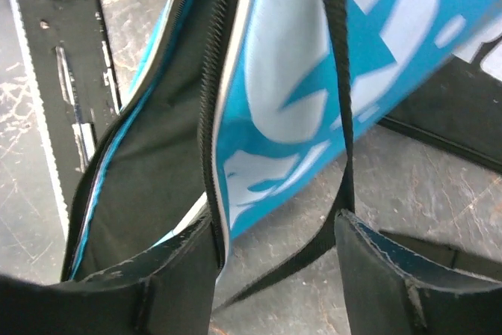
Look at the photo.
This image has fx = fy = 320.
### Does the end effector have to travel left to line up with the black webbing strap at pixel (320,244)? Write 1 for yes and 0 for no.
0

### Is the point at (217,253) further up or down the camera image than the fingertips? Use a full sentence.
In the camera image, the point at (217,253) appears further down.

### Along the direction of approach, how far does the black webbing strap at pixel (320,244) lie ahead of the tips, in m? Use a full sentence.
In the gripper's forward direction, the gap from the tips to the black webbing strap at pixel (320,244) measures 0.085 metres.

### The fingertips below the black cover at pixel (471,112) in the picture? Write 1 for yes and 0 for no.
1.

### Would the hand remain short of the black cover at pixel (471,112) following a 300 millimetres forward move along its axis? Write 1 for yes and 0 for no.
0

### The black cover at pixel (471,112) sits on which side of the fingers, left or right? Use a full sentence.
With the gripper as reference, the black cover at pixel (471,112) sits to the right.

